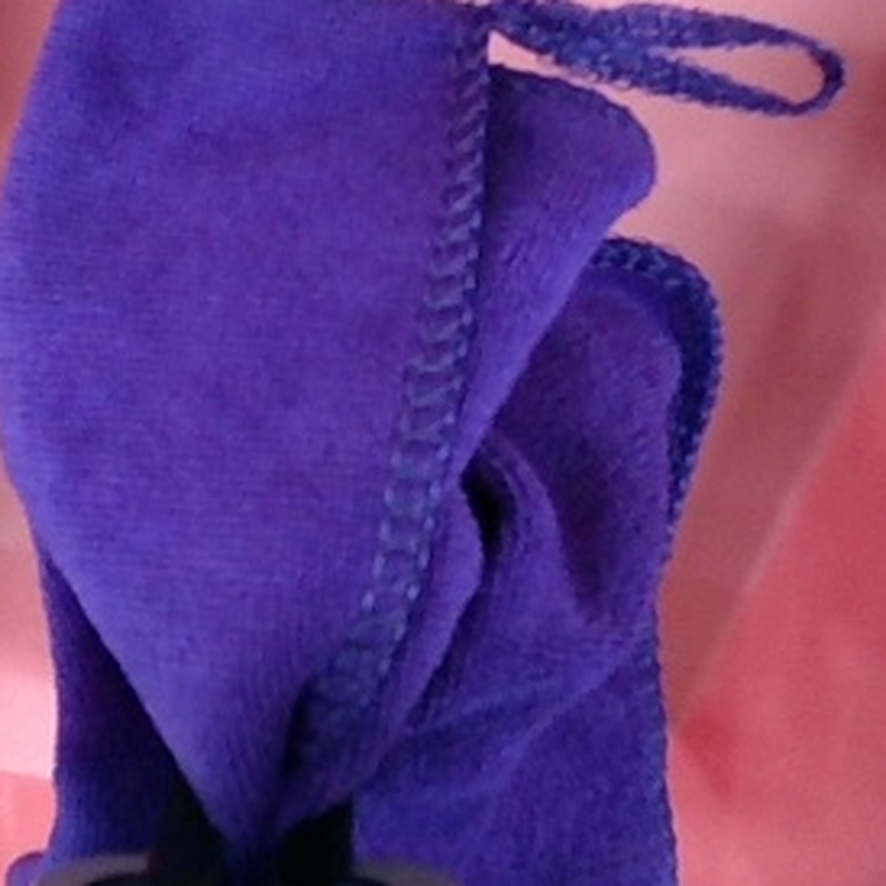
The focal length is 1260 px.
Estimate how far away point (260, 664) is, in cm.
13.9
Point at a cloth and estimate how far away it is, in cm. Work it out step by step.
Location: (354, 409)
Endpoints: (286, 828), (445, 3)
Apparent size = √((445 - 286)² + (828 - 3)²) = 840 px
Physical size ≈ 10.5 cm
Distance = focal length · physical size / apparent size = 1260 · 10.5 / 840 = 15.8 cm
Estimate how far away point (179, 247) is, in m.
0.157
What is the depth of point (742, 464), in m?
0.295
